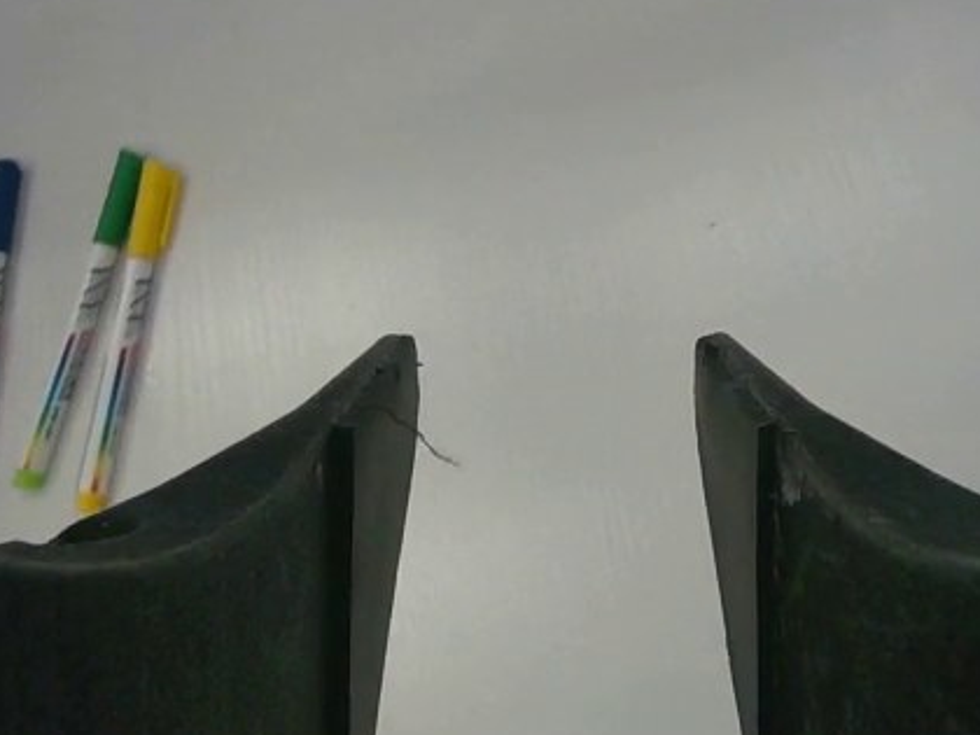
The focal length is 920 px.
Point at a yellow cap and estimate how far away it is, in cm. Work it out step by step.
Position in the image: (159, 187)
Edges: (146, 257), (164, 163)
Span in pixels = √((164 − 146)² + (257 − 163)²) = 96 px
Actual span ≈ 4.0 cm
Depth = focal length × actual span / span in pixels = 920 × 4.0 / 96 = 38.3 cm
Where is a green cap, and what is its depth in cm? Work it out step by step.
Position in the image: (113, 227)
Edges: (107, 244), (135, 155)
Span in pixels = √((135 − 107)² + (244 − 155)²) = 93 px
Actual span ≈ 3.9 cm
Depth = focal length × actual span / span in pixels = 920 × 3.9 / 93 = 38.6 cm
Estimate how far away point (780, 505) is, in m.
0.09
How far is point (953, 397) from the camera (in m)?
0.29
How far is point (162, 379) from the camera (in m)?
0.36
